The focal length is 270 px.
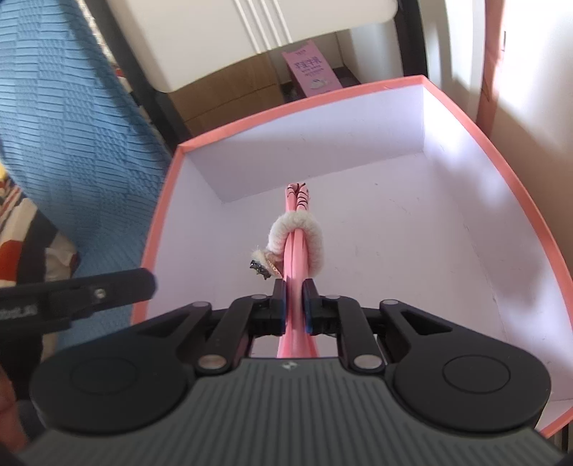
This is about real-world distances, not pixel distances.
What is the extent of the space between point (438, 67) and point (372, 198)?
188 mm

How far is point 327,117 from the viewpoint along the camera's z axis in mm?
257

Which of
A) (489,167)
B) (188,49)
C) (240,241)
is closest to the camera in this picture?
(489,167)

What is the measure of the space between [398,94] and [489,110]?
0.118 m

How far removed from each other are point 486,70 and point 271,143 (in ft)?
0.852

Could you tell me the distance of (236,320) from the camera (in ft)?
0.255

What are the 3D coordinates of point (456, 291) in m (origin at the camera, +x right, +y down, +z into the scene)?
(0.149, 0.063, 0.196)

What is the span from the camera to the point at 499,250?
0.553ft

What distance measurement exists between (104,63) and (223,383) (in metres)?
0.337

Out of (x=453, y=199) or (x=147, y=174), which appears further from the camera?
(x=147, y=174)

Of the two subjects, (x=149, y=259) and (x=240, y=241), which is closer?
(x=149, y=259)

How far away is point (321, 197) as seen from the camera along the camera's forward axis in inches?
11.83

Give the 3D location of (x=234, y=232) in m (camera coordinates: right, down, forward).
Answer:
(-0.065, 0.013, 0.312)

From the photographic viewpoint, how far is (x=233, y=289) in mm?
270

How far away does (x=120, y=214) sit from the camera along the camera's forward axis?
15.10 inches

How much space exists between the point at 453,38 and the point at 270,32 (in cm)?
19.5

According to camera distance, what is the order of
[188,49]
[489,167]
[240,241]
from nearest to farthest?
[489,167] < [188,49] < [240,241]

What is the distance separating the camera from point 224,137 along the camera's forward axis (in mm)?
268

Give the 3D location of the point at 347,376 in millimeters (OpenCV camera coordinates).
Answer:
(13, 34, 50)

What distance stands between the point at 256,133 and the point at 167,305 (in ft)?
0.623

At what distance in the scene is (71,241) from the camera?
430 mm

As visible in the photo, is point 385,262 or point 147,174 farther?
point 147,174

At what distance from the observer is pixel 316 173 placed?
1.029ft
